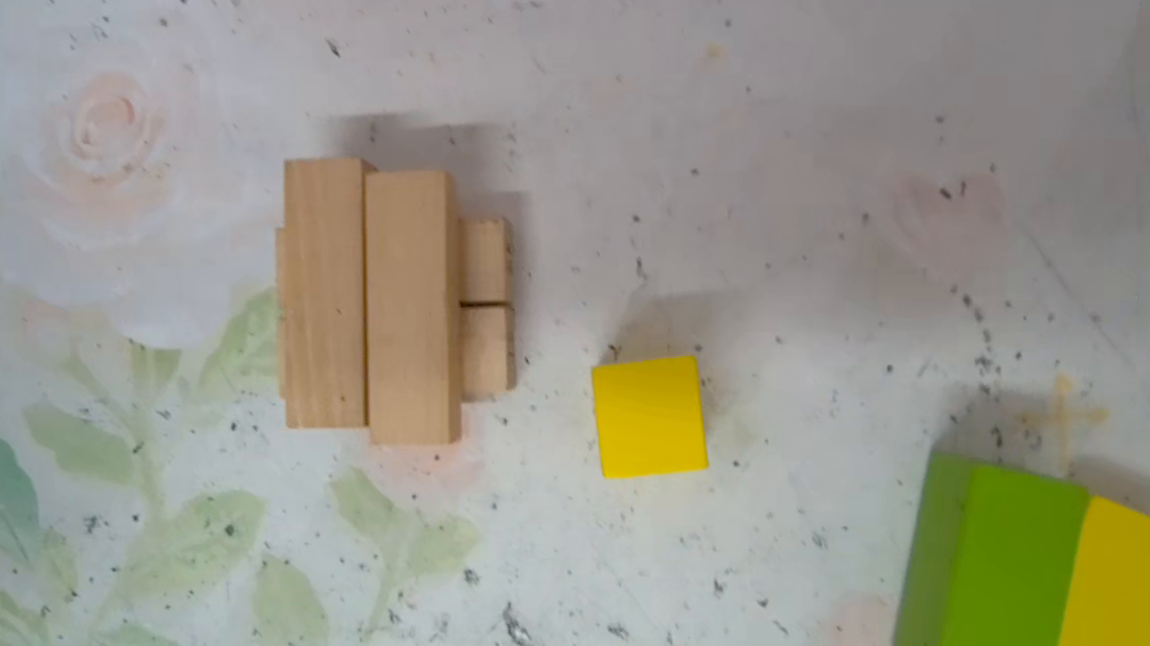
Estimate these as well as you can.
Input: What's the grasp width for the yellow cube at (650, 427)?
Output: 2.9 centimetres
Input: Depth of the yellow cube at (650, 427) from the viewer?
Output: 18.9 centimetres
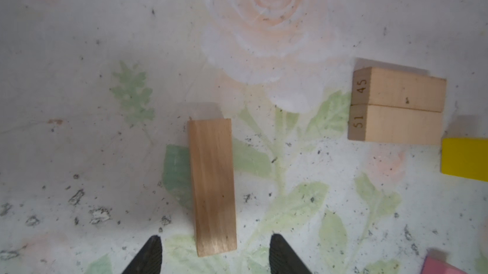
Input: What's the grasp width for the tan plank at (209, 132)?
Output: 2.5 centimetres
Input: Depth of the tan plank at (209, 132) from the viewer?
Output: 11.4 centimetres
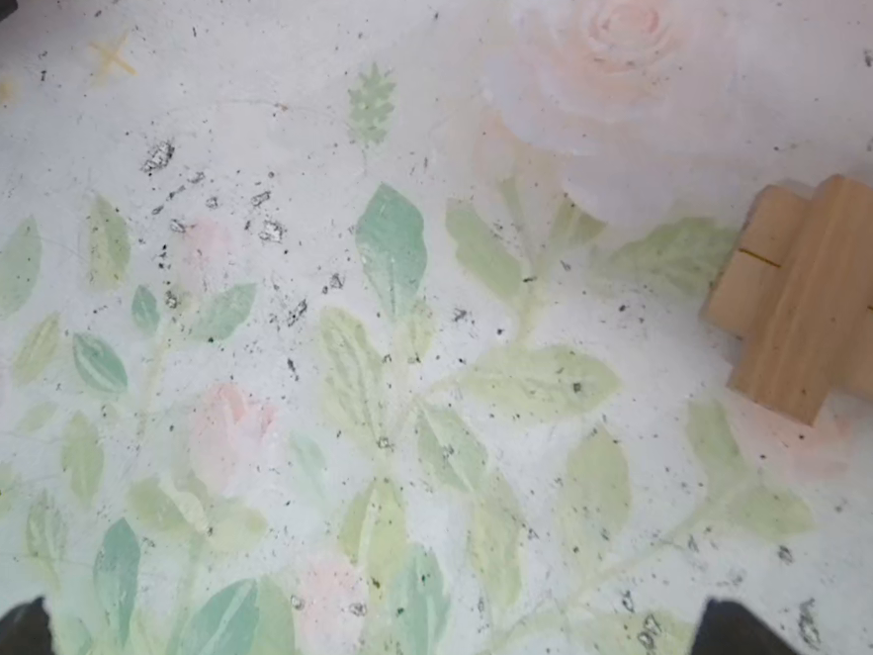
Input: Depth of the tan plank at (850, 233) from the viewer?
Output: 21.7 centimetres
